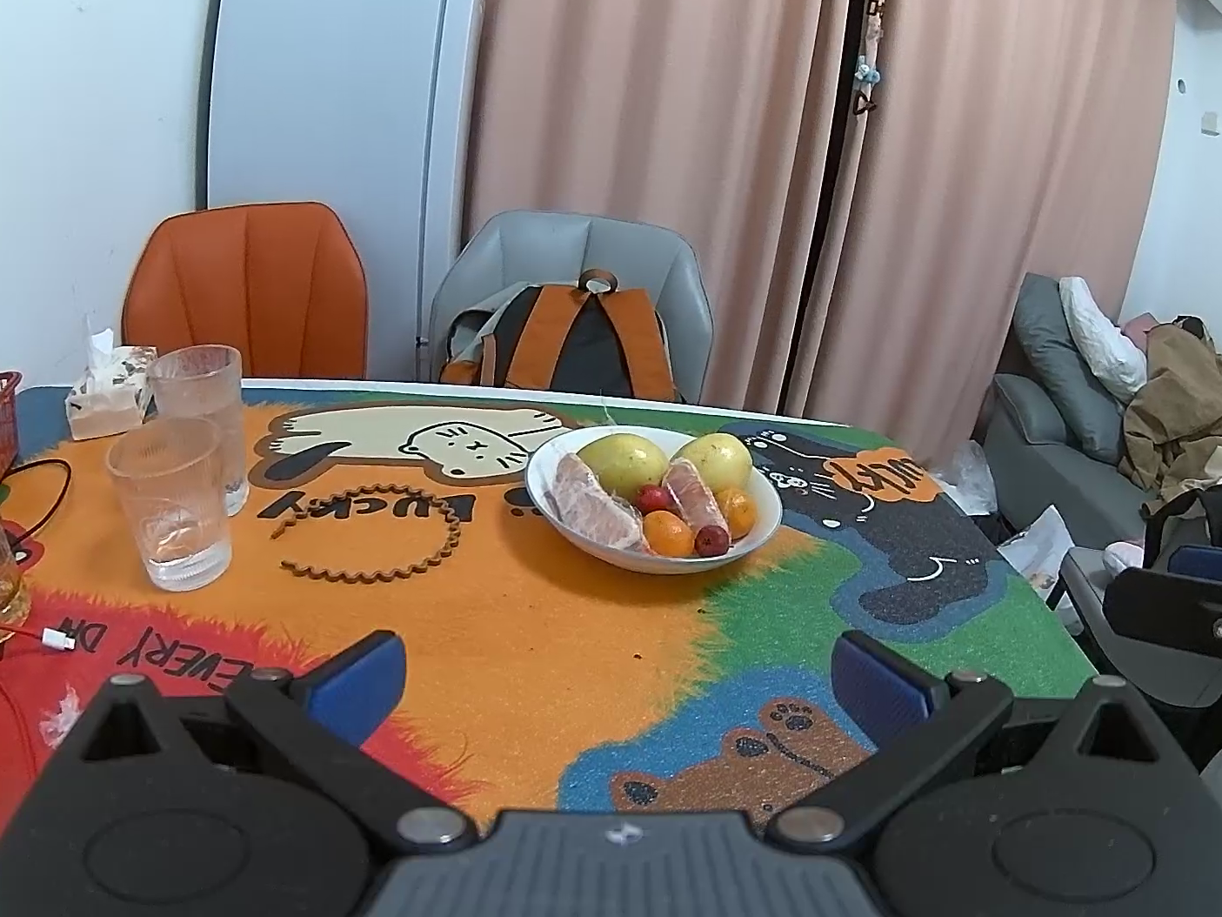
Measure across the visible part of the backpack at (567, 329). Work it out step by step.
Actual size ≈ 34.3 cm
Opposite edges: (454, 320), (665, 337)
Apparent size = sqrt((665 - 454)^2 + (337 - 320)^2) = 212 px
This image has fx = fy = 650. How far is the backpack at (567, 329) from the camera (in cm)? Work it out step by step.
Depth = focal length * actual size / apparent size = 650 * 34.3 / 212 = 105.2 cm
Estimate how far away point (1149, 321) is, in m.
1.847
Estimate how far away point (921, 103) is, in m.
1.512
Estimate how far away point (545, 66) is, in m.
1.431
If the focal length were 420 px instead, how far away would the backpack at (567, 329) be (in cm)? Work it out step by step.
Depth = focal length * actual size / apparent size = 420 * 34.3 / 212 = 68.0 cm
